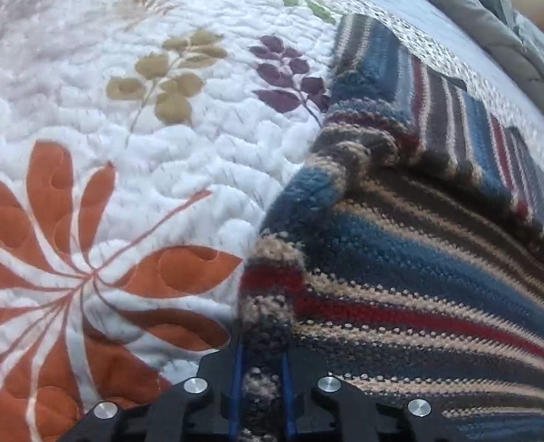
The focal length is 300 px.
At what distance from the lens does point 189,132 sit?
0.144 m

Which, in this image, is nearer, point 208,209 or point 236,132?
point 208,209

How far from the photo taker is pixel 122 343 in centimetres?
9.6

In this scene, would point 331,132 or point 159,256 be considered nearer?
point 159,256

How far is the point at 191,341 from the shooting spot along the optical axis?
0.106 m

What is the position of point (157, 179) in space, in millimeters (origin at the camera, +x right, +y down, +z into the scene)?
(-52, -20, 128)

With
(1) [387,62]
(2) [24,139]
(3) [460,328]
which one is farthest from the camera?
(1) [387,62]

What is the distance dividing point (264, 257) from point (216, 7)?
232mm

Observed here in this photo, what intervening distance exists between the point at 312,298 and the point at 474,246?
138 mm

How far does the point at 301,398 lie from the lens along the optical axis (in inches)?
2.71

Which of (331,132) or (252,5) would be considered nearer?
(331,132)

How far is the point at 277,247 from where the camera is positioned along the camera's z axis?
10.9 centimetres

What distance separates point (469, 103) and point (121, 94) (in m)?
0.314

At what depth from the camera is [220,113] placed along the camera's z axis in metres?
0.156

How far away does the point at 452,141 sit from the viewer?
183mm

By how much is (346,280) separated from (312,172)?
2.00 inches

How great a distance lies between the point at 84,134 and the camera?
12.5 cm

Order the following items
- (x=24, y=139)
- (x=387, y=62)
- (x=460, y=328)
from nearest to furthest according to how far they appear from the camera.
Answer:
(x=24, y=139) → (x=460, y=328) → (x=387, y=62)

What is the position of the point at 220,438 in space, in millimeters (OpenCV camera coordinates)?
(-12, 51, 55)

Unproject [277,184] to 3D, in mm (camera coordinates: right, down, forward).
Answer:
(3, -19, 151)

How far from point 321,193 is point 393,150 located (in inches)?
2.62

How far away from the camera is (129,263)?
0.359 feet

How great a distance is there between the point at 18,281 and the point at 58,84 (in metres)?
0.121
